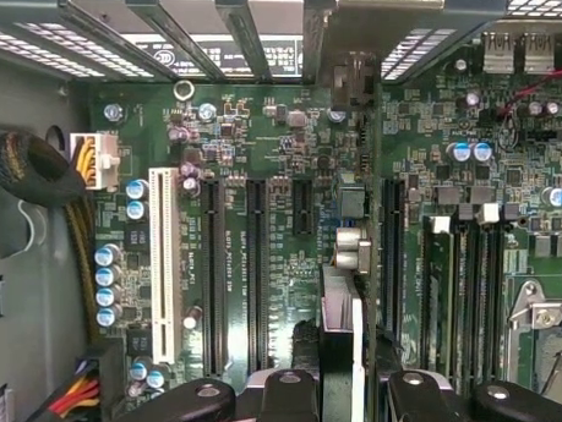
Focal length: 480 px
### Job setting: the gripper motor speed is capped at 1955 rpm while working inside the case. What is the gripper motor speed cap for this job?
1955 rpm

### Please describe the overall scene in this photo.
The view looks into an open computer case with a green circuit board full of slots, capacitors and small chips. Bundled cables run along the left side, and metal slats and vents line the top. Black gripper fingers reach in from the bottom edge, around an upright part near the middle.

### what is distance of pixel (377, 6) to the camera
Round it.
around 11 cm

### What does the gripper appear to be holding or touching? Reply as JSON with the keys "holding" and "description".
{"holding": true, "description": "an upright, flat card-like part seen edge-on between the black fingers"}

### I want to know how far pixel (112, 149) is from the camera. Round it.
around 21 cm

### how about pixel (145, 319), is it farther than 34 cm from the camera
no

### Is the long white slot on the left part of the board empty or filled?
The long white slot is empty.

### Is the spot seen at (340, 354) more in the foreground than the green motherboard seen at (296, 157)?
yes

